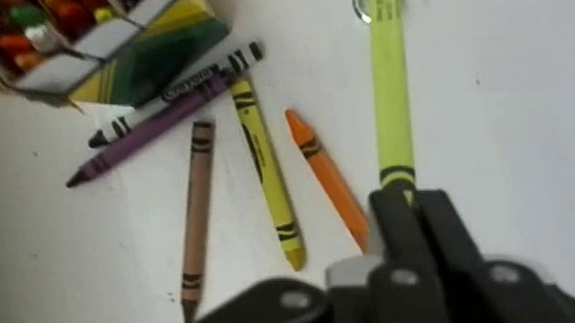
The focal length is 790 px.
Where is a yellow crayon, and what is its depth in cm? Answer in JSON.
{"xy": [245, 94], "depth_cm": 34.3}
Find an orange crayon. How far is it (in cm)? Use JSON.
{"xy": [306, 141], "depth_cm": 34.0}
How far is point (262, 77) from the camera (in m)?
0.350
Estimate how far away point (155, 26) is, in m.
0.271
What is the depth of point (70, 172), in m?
0.362
